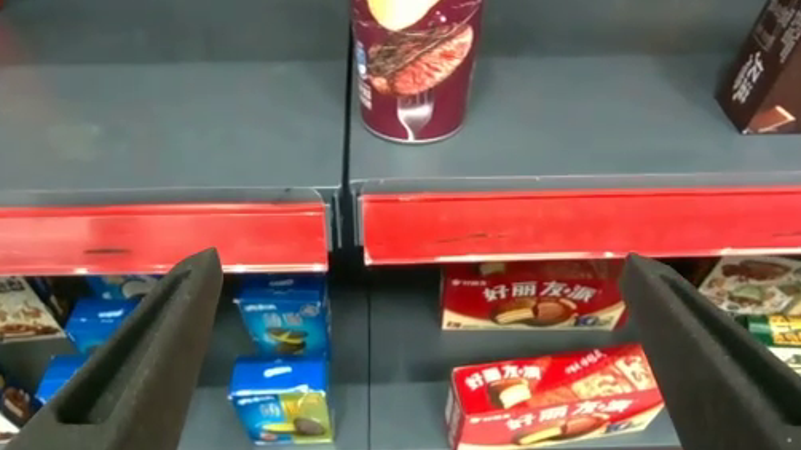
Edge to edge, how wide is the blue box located at 278,386, in centimetres? 9.5cm
Tell me how far into the scene the blue box located at 278,386 sits, measured from the camera. Measure in centimetres. 51.1cm
please estimate depth for the maroon cylindrical crisp can located at 415,31
Measure in centimetres. 25.8cm
